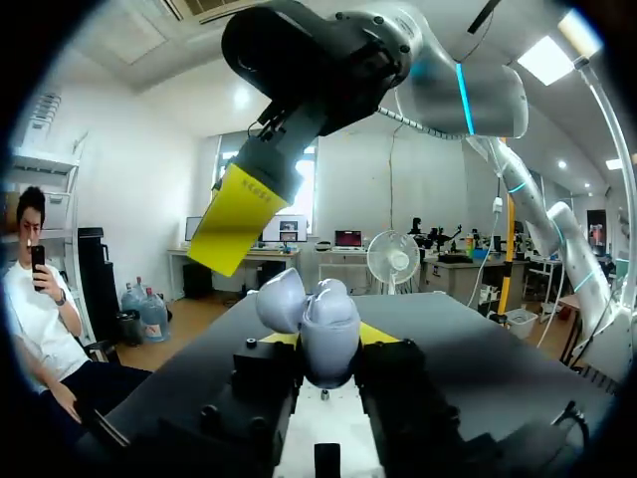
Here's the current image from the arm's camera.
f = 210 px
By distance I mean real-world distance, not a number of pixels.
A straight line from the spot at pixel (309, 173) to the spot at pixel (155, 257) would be 236.3 centimetres long.
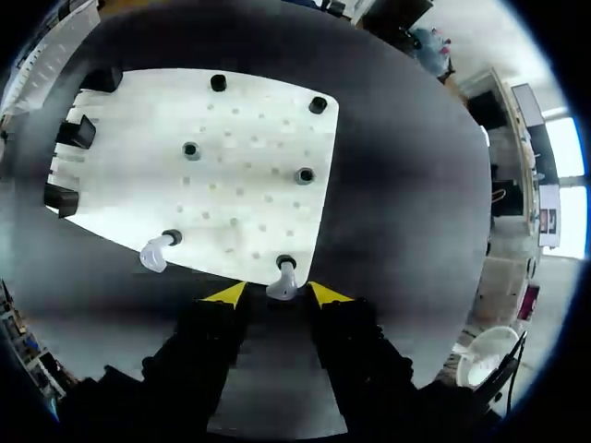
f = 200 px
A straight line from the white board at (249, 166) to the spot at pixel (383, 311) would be 18.2 centimetres long.
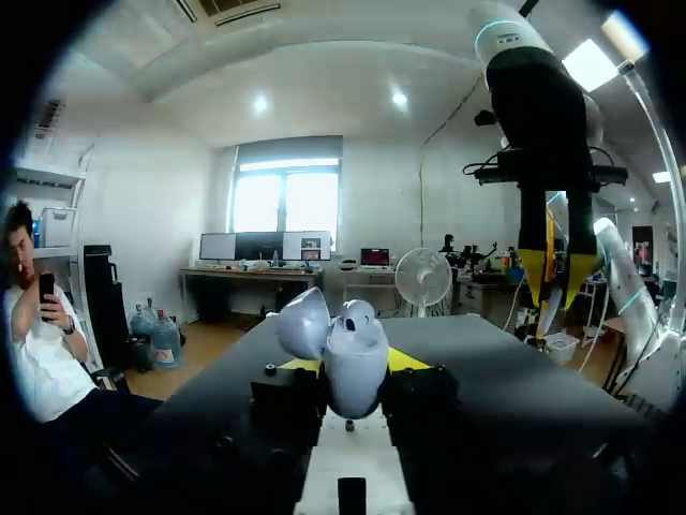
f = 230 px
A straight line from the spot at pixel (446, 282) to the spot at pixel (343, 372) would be 122.1 centimetres long.
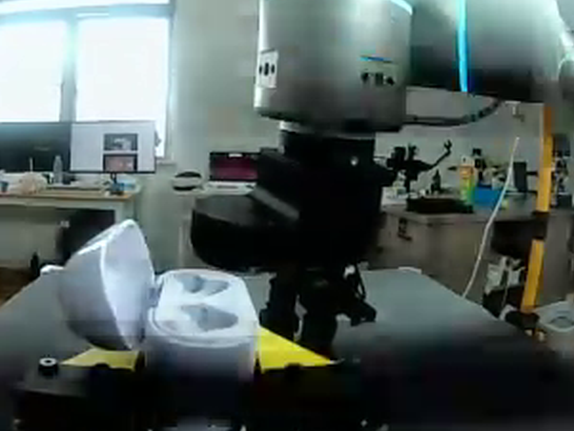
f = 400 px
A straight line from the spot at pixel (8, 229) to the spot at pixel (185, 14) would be 210.9 centimetres long.
